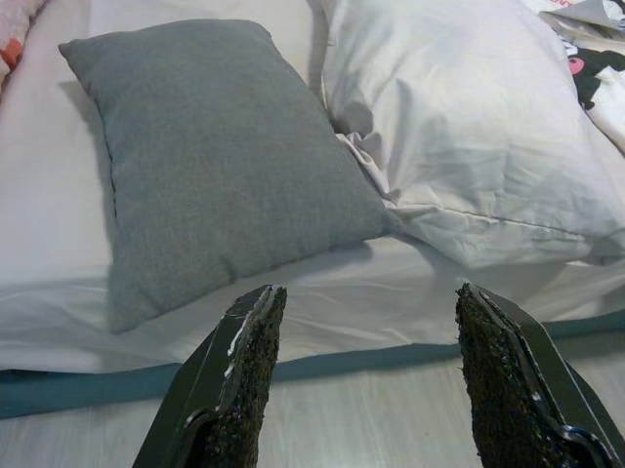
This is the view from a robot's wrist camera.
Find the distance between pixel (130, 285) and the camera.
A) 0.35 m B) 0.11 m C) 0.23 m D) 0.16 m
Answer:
A) 0.35 m
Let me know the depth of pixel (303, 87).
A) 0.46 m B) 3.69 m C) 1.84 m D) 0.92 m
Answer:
A) 0.46 m
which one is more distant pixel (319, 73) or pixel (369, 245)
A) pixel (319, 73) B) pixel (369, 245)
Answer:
A) pixel (319, 73)
